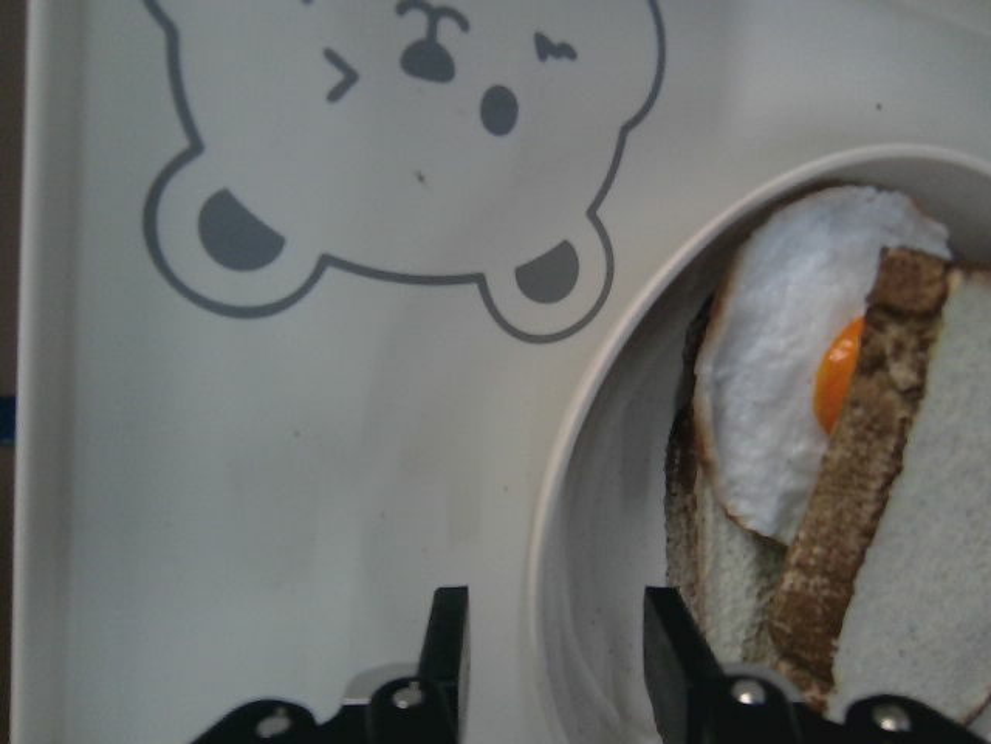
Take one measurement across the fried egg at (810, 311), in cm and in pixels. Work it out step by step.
Actual size ≈ 8.4 cm
Edge pixels: (713, 487), (878, 189)
Size in pixels = sqrt((878 - 713)^2 + (487 - 189)^2) = 341 px
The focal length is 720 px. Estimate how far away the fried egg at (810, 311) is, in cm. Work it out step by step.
Distance from the camera = focal length * actual size / size in pixels = 720 * 8.4 / 341 = 17.7 cm
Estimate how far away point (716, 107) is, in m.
0.188
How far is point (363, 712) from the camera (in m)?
0.110
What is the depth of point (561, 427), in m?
0.186
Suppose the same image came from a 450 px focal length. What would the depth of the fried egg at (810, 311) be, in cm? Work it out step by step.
Distance from the camera = focal length * actual size / size in pixels = 450 * 8.4 / 341 = 11.1 cm
